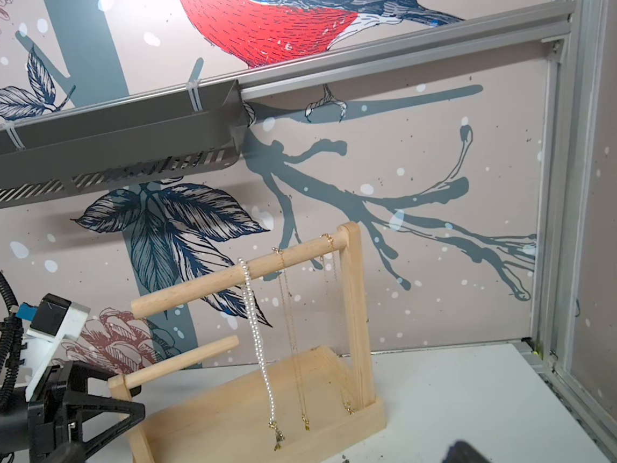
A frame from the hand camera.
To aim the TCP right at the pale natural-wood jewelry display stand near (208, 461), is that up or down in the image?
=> down
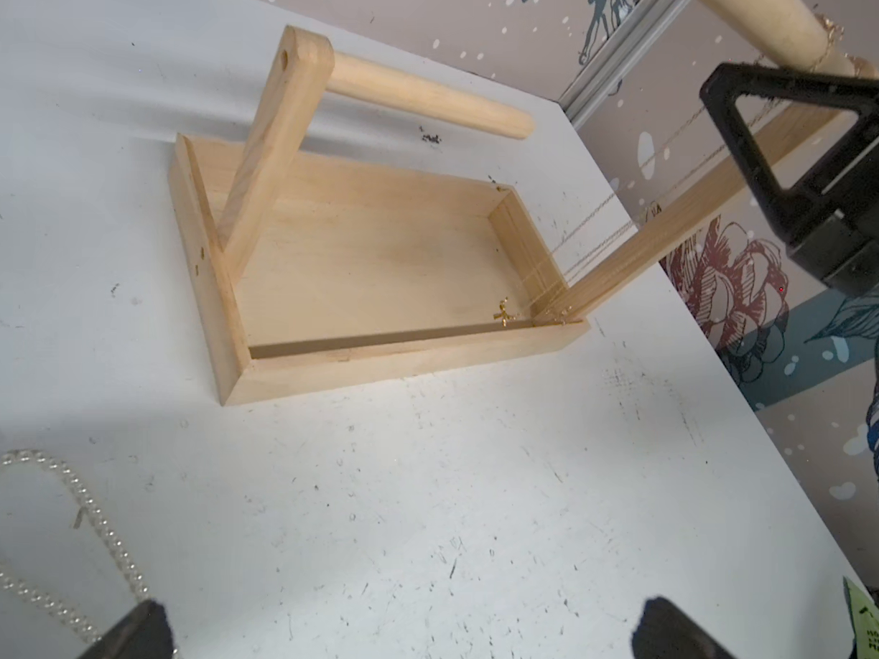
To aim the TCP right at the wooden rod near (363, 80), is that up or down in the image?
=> up
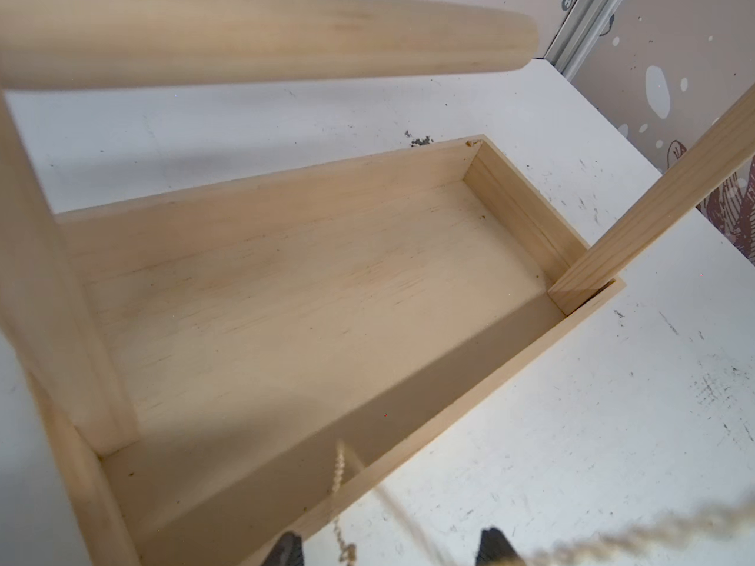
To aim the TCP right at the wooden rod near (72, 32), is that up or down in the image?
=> up
